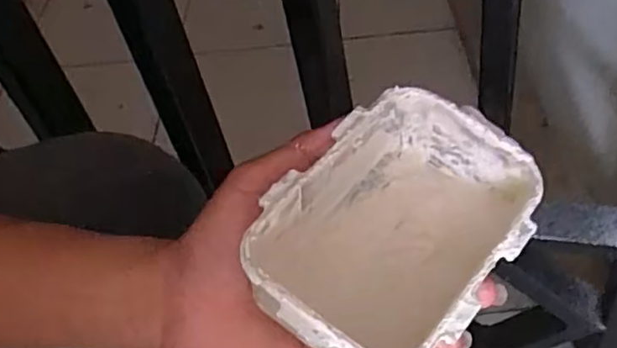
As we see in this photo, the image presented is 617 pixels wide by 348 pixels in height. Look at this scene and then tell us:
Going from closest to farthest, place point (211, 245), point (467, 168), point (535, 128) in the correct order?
point (211, 245) < point (467, 168) < point (535, 128)

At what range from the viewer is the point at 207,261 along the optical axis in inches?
12.21

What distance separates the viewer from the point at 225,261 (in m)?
0.311

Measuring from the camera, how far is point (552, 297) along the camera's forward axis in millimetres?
504

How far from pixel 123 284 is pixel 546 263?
0.327 m

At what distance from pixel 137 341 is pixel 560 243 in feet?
0.974

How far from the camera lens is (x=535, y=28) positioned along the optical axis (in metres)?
0.880

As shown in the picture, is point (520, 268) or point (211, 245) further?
point (520, 268)

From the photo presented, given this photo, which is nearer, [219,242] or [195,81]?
[219,242]

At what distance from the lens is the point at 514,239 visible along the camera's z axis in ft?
0.955

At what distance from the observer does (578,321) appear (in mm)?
511

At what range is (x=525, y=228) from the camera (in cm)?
29.8

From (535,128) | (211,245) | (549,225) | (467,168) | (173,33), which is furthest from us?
(535,128)

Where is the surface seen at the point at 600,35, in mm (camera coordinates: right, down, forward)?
(370, -176, 797)

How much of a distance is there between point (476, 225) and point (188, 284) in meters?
0.148

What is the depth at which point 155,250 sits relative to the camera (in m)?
0.316

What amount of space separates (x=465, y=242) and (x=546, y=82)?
65.0cm

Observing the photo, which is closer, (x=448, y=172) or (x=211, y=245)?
(x=211, y=245)

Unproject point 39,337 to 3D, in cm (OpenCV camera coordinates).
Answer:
(-12.8, 7.9, 32.4)

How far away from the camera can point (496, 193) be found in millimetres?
342

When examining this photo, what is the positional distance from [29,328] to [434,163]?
222 mm

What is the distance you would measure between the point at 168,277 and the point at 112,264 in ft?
0.090

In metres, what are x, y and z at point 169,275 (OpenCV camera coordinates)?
(-0.064, 0.048, 0.311)
